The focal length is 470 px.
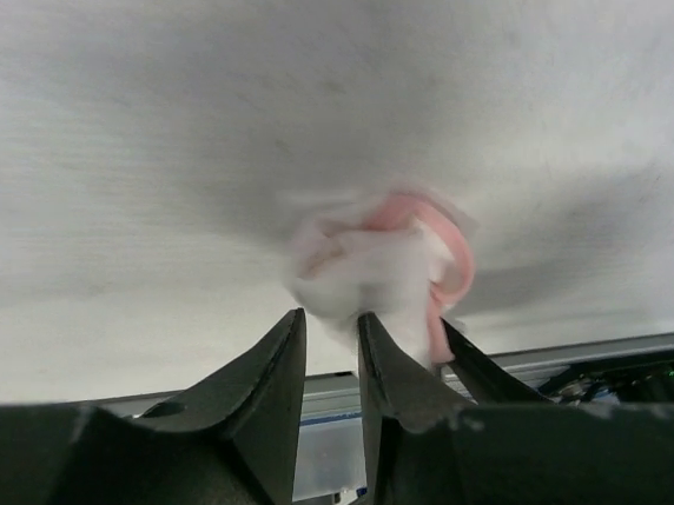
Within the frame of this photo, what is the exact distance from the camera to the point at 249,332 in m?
0.208

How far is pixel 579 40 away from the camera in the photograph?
0.367 feet

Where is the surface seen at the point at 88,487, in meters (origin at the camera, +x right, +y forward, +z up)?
(-0.018, 0.034, -0.017)

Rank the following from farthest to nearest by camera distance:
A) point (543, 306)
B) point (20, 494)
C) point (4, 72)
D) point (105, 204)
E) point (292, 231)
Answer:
point (543, 306), point (292, 231), point (105, 204), point (4, 72), point (20, 494)

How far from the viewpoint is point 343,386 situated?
31.0 cm

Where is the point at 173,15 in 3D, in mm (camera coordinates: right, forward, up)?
(-32, 91, 46)

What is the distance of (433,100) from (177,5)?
63 millimetres

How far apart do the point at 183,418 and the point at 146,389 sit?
19.7 centimetres

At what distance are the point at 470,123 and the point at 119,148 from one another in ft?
0.301

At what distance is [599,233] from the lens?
19.3cm

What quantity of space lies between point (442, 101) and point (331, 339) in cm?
13.8

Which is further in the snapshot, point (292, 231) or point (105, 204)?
point (292, 231)

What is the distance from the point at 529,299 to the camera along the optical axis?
0.237 meters

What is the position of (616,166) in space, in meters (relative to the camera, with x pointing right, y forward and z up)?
(0.096, 0.156, 0.030)

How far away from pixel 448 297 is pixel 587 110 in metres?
0.090

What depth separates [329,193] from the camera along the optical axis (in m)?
0.142

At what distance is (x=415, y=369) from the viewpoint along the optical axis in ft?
0.307

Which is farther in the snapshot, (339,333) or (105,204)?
(339,333)

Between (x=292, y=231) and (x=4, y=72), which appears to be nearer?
(x=4, y=72)

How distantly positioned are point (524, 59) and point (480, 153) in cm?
3.1

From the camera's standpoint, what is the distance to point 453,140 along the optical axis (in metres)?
0.133

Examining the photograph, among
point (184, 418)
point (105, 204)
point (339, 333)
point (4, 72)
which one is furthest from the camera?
point (339, 333)

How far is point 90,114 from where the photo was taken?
0.344ft
